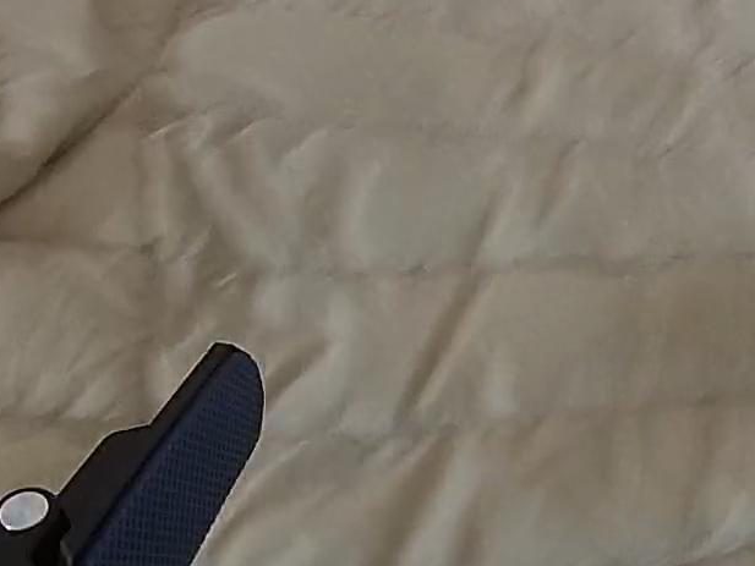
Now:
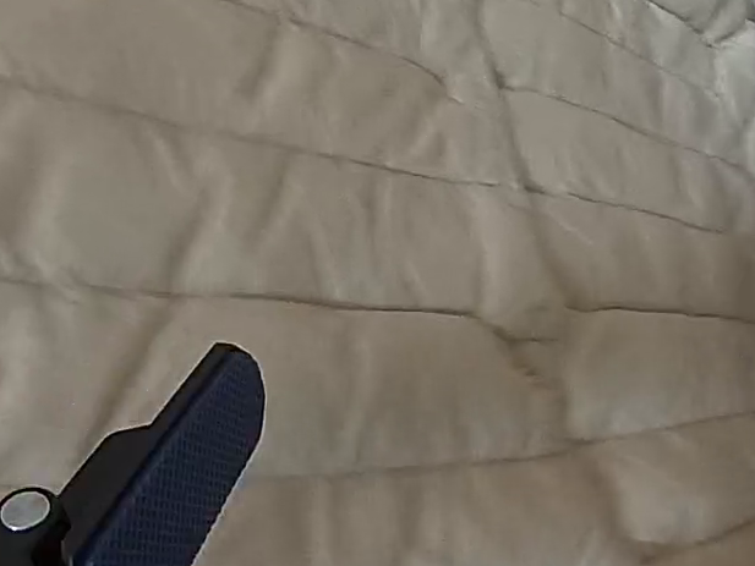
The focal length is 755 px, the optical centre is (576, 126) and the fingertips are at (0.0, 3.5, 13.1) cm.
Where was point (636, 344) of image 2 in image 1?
out of view
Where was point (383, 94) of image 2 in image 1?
[642, 87]
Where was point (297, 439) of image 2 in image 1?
[603, 379]
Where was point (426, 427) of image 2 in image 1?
[722, 361]
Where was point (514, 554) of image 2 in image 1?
out of view
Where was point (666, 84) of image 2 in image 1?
out of view
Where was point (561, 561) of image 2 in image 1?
out of view
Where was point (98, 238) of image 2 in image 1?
[403, 232]
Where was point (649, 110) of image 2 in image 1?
out of view
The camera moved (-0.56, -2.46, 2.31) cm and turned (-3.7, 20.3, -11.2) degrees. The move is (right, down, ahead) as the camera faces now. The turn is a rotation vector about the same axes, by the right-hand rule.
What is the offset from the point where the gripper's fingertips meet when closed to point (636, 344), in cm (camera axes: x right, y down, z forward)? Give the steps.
In image 1: out of view, so can't triangulate
Depth ≈ 24.7 cm
Right of the camera ≈ 2.0 cm
Down from the camera ≈ 7.4 cm
Offset = (right, down, depth) - fingertips = (2.0, 7.4, 24.7) - (0.0, 3.5, 13.1) = (2.0, 3.9, 11.6) cm
Between the fingers? no
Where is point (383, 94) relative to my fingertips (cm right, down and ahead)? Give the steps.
In image 1: (642, 87)
Lens distortion: small
With the camera's turn undone = (642, 87) rotated by (3.7, -20.3, 11.2) degrees = (382, 23)
Shift in y = 23 - 94 = -71 px
Pixels from centre = 23 - 126 = -103 px
Depth = (focal length × move down - pixels from centre × move ahead) / shift = (755 × (-2.46) - (-103) × 2.31) / (-71) = (-1857.3 - (-237.93)) / (-71) = -1619.37 / (-71) = 22.8 cm
Right of the camera ≈ -6.0 cm
Down from the camera ≈ -1.0 cm
Offset = (right, down, depth) - fingertips = (-6.0, -1.0, 22.8) - (0.0, 3.5, 13.1) = (-6.0, -4.5, 9.7) cm
Between the fingers? no
